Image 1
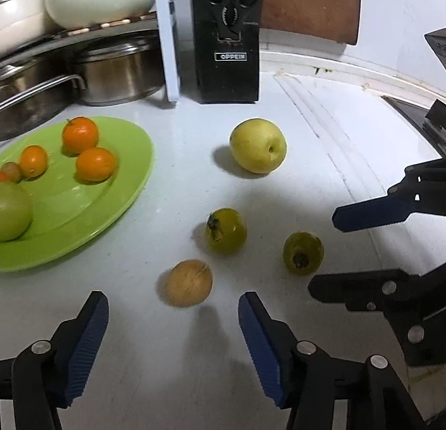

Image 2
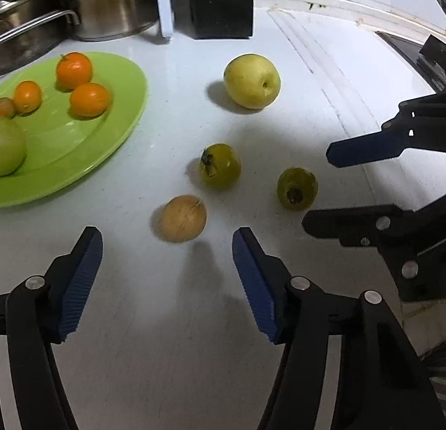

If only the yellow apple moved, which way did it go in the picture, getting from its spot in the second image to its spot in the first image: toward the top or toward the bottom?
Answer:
Toward the bottom.
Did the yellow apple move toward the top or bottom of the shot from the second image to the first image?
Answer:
Bottom.
